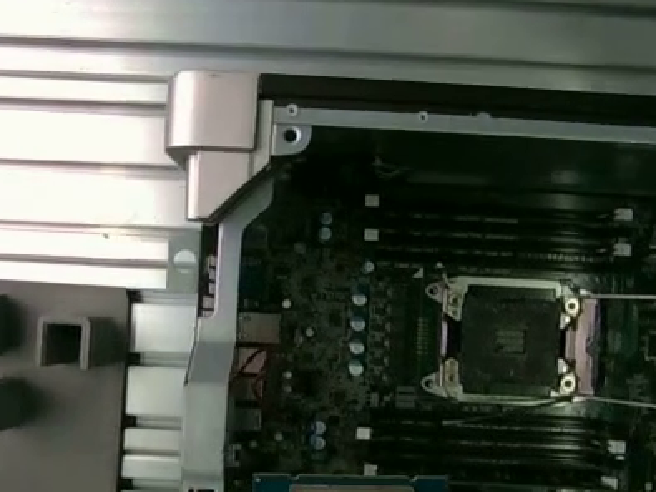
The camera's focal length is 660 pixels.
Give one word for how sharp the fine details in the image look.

Blurry

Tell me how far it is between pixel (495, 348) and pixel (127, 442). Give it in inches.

approximately 9.3 inches

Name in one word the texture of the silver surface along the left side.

Ridged

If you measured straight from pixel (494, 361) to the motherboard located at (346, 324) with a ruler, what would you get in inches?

approximately 3.6 inches

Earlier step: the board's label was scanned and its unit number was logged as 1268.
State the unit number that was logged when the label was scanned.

Unit number 1268

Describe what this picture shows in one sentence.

A dark computer circuit board with a processor socket and memory slots sits in a metal frame on a ridged silver surface, with a grey fixture at the lower left.

